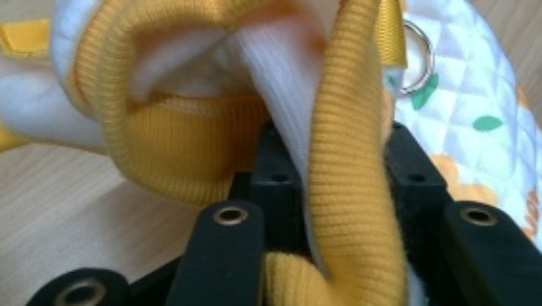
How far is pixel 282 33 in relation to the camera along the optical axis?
3.04 inches

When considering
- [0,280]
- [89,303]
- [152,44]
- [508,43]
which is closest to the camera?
[89,303]

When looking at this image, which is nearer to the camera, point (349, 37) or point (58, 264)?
point (349, 37)

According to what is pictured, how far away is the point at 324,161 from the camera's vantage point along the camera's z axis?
70 mm

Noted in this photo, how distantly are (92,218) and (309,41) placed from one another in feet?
0.572

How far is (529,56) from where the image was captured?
0.956 ft

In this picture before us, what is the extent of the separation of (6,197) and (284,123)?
7.57 inches

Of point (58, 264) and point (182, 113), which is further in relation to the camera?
point (58, 264)

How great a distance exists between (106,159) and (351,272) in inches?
7.49

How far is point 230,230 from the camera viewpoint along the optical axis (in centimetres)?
6.8

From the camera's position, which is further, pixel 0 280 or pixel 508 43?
pixel 508 43

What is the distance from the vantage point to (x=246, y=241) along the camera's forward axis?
65mm

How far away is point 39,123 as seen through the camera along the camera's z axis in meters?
0.108

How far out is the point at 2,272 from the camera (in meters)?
0.199

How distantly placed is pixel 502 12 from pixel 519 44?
3.3cm

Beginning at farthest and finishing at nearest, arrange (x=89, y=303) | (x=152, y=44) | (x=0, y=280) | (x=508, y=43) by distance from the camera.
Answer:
(x=508, y=43) > (x=0, y=280) > (x=152, y=44) > (x=89, y=303)

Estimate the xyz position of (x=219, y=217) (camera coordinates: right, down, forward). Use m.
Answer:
(-0.009, 0.011, 0.071)

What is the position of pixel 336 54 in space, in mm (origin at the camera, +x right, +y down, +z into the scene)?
(11, -16, 68)

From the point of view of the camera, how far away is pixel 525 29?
0.304 metres

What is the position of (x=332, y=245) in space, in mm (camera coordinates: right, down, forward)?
(10, 15, 69)

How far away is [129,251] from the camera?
0.680 feet

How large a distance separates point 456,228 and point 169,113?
0.064m
